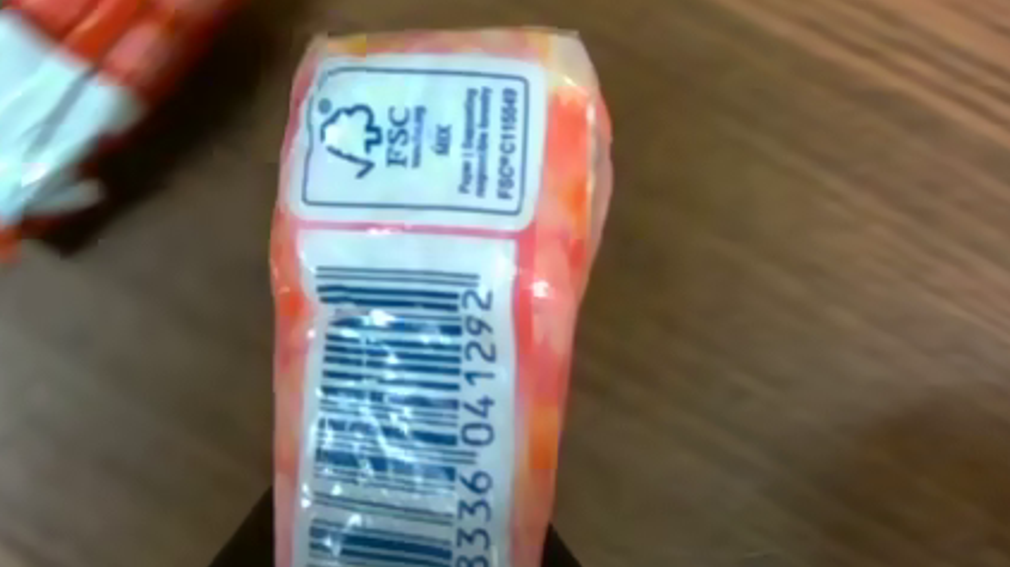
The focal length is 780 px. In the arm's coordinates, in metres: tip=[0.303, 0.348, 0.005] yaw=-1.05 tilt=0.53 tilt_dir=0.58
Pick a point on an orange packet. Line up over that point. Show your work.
Orange packet: pixel (441, 331)
Where the gripper would land: (394, 493)
Offset right in the image ≈ 0.005 m
Offset up in the image ≈ 0.021 m
Image right, in the arm's axes = (cos(yaw), sin(yaw)) = (cos(-1.05), sin(-1.05)) = (0.498, -0.867)
Image up, in the arm's axes = (-sin(yaw), cos(yaw)) = (0.867, 0.498)
Move = offset right × image right + offset up × image up = 0.005 × (0.498, -0.867) + 0.021 × (0.867, 0.498) = (0.021, 0.006) m
Target = tip + move = (0.303, 0.348) + (0.021, 0.006) = (0.324, 0.354) m
Distance to move = √(0.021² + 0.006²) = 0.022 m
Already lined up (within 0.02 m)? 0.022 ≥ 0.02, so no
